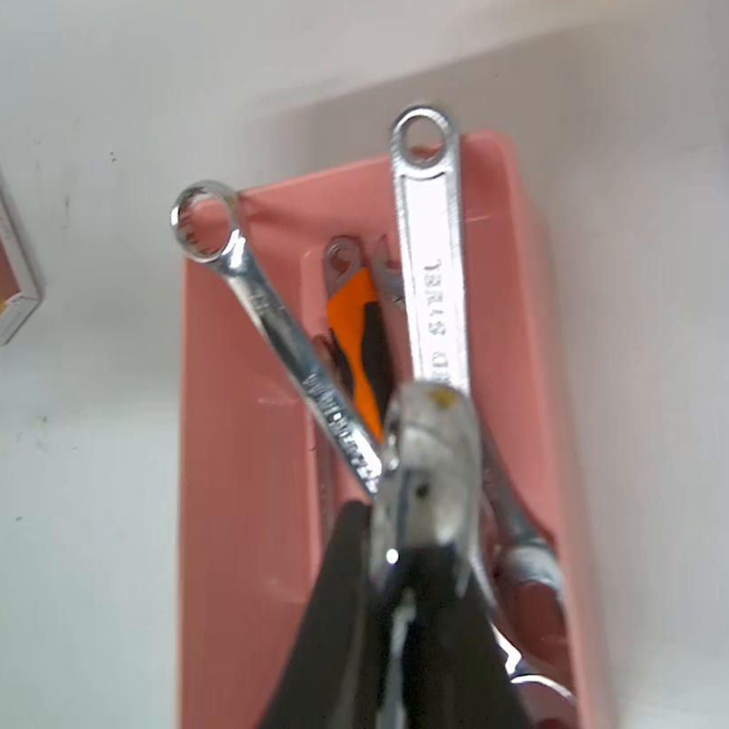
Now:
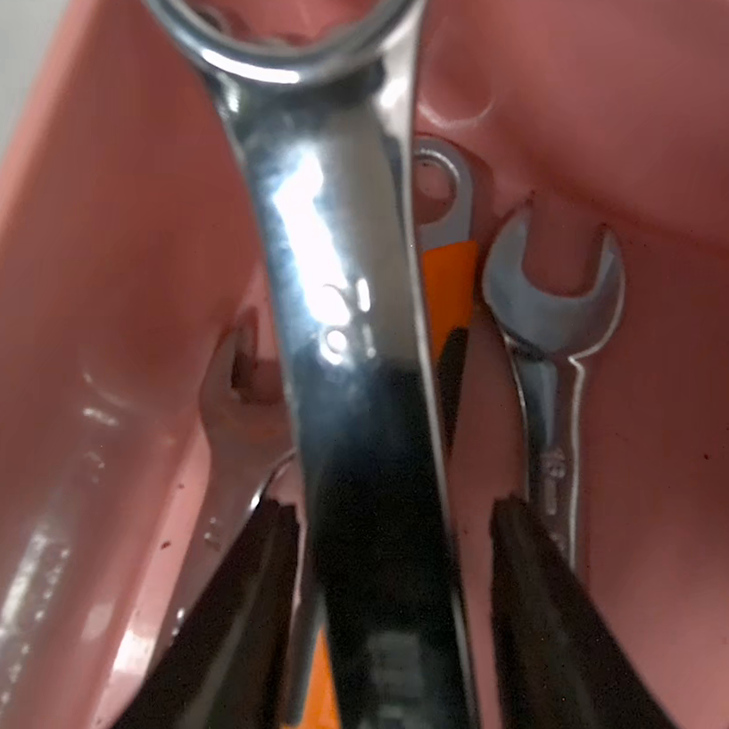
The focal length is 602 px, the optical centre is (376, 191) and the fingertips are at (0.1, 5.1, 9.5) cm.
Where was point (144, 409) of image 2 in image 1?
[284, 396]
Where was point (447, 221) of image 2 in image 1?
[351, 267]
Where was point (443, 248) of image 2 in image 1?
[346, 280]
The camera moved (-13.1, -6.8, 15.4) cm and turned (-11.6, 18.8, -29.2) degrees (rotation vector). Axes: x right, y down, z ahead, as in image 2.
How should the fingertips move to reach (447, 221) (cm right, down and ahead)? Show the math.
Match in image 1: (351, 267)
Lens distortion: small
With the camera's turn undone = (351, 267) rotated by (11.6, -18.8, 29.2) degrees = (146, 74)
Parallax in x = 146 - 447 = -301 px
Pixels from centre = 146 - 376 = -230 px
Depth = (focal length * move right - pixels from centre * move ahead) / parallax = (602 * (-13.1) - (-230) * 15.4) / (-301) = (-7886.2 - (-3542)) / (-301) = -4344.2 / (-301) = 14.4 cm
Right of the camera = (x - centre x) * depth / focal length = (447 - 376) * 14.4 / 602 = 1.7 cm
Down from the camera = (y - centre y) * depth / focal length = (221 - 191) * 14.4 / 602 = 0.7 cm
Offset = (right, down, depth) - fingertips = (1.7, 0.7, 14.4) - (0.1, 5.1, 9.5) = (1.6, -4.4, 4.9) cm
Would closing now pinch that exact spot? no
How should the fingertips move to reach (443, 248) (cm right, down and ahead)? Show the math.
Match in image 1: (346, 280)
Lens distortion: small
With the camera's turn undone = (346, 280) rotated by (11.6, -18.8, 29.2) degrees = (134, 83)
Parallax in x = 134 - 443 = -309 px
Pixels from centre = 134 - 376 = -242 px
Depth = (focal length * move right - pixels from centre * move ahead) / parallax = (602 * (-13.1) - (-242) * 15.4) / (-309) = (-7886.2 - (-3726.8)) / (-309) = -4159.4 / (-309) = 13.5 cm
Right of the camera = (x - centre x) * depth / focal length = (443 - 376) * 13.5 / 602 = 1.5 cm
Down from the camera = (y - centre y) * depth / focal length = (248 - 191) * 13.5 / 602 = 1.3 cm
Offset = (right, down, depth) - fingertips = (1.5, 1.3, 13.5) - (0.1, 5.1, 9.5) = (1.4, -3.8, 4.0) cm
Would closing now pinch that exact spot? no
